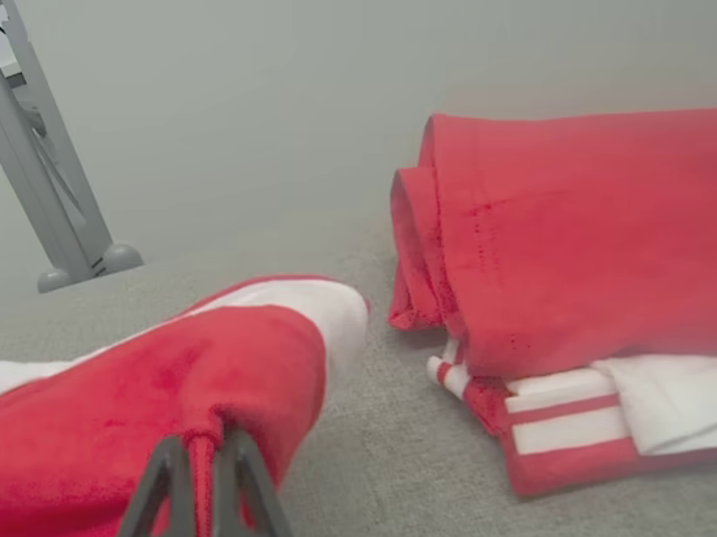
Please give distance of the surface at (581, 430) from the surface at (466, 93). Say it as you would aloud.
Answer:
Five hundred thirty-eight millimetres
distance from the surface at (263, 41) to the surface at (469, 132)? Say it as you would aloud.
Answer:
Three hundred seventy-one millimetres
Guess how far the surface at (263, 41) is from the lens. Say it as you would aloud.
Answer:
Six hundred thirteen millimetres
